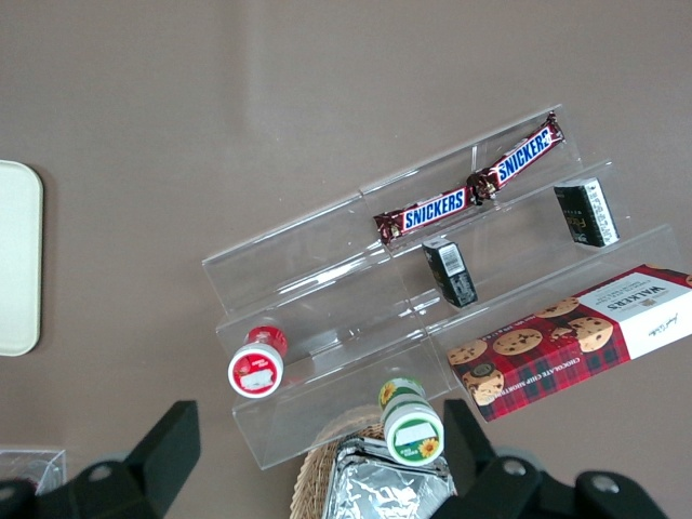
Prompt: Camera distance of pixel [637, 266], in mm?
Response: 474 mm, roughly.

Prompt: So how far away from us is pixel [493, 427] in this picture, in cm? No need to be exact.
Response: Somewhere near 63 cm.

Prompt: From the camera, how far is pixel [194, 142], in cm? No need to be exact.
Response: Approximately 55 cm.

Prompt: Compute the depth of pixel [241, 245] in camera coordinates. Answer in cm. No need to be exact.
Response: Maybe 57 cm.

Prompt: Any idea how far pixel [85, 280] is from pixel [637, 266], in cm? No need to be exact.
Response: Somewhere around 67 cm.

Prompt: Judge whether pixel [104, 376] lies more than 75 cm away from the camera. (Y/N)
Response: N

